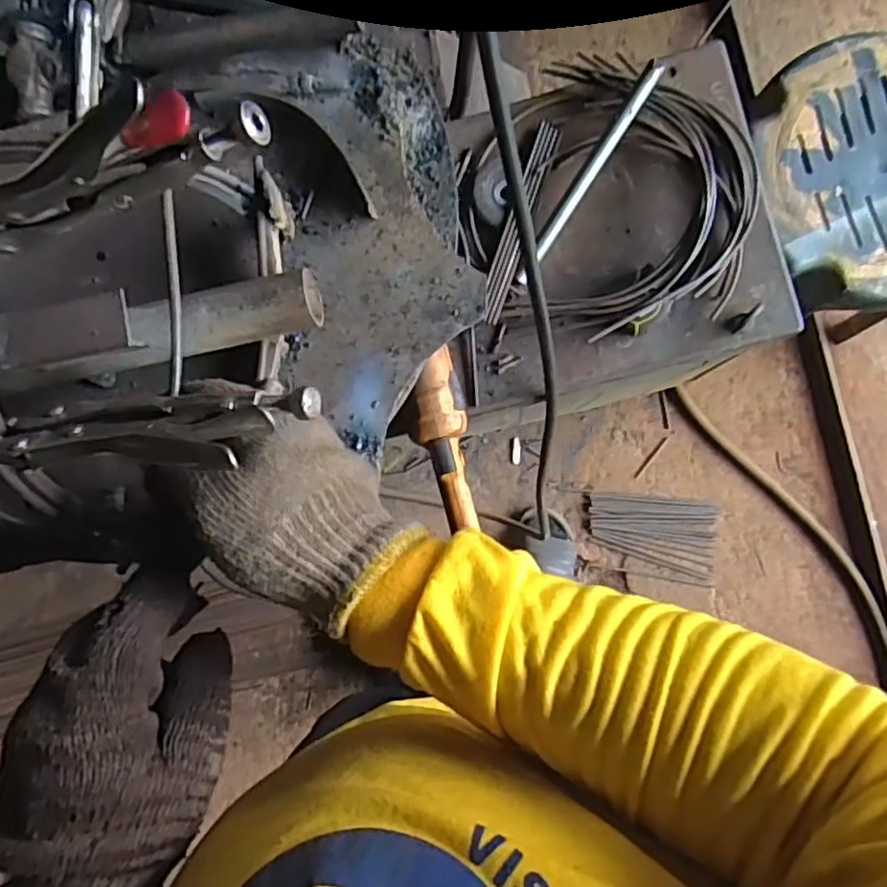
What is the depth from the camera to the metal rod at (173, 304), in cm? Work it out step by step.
Edges: (168, 189), (177, 395)
Actual span across the view: about 9.8 cm
Span in the image = sqrt((177 - 168)^2 + (395 - 189)^2) = 206 px
Focal length: about 660 px
Depth = focal length * actual span / span in the image = 660 * 9.8 / 206 = 31.4 cm
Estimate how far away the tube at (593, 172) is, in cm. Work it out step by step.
Edges: (662, 59), (538, 252)
Actual span across the view: about 23.5 cm
Span in the image = sqrt((662 - 538)^2 + (252 - 59)^2) = 229 px
Depth = focal length * actual span / span in the image = 660 * 23.5 / 229 = 67.7 cm
